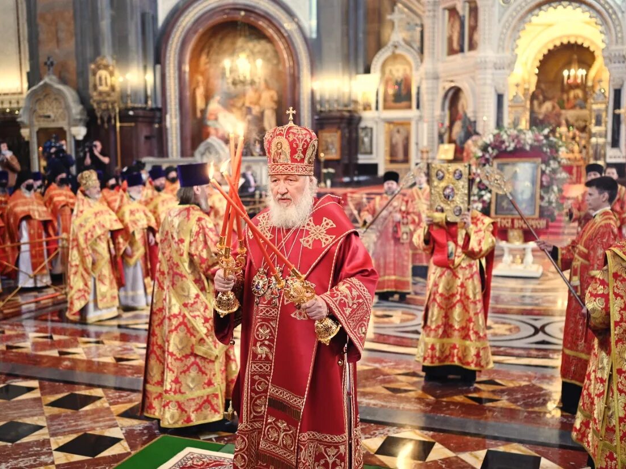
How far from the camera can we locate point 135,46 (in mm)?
19589

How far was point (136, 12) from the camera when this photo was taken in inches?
775

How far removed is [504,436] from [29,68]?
19073 millimetres

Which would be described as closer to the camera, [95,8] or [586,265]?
[586,265]

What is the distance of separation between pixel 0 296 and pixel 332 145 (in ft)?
38.4

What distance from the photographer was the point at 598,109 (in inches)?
704

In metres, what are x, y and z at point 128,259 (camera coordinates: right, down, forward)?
(-2.41, 0.32, 9.13)

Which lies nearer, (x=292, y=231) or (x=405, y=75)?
(x=292, y=231)

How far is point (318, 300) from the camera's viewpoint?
2.74m

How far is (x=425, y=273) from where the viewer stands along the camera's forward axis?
11633 millimetres

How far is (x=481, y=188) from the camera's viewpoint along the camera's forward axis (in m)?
10.9

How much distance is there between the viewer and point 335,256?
3.15 metres

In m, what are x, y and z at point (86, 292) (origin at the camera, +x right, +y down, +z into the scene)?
(-2.72, 0.69, 8.39)

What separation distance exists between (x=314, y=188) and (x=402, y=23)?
18248 mm

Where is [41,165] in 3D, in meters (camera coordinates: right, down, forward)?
(-7.62, -1.94, 19.65)

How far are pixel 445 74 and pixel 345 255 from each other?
17153 millimetres

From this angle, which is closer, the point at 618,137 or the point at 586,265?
the point at 586,265

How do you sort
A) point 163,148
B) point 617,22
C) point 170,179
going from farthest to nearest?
point 163,148
point 617,22
point 170,179

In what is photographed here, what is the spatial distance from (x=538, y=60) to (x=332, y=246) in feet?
68.7

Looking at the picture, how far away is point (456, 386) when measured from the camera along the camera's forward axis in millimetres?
5851

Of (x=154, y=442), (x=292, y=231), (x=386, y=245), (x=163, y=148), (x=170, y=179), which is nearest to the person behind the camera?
(x=292, y=231)

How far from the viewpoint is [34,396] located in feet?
18.9

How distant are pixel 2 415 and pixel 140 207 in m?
4.03
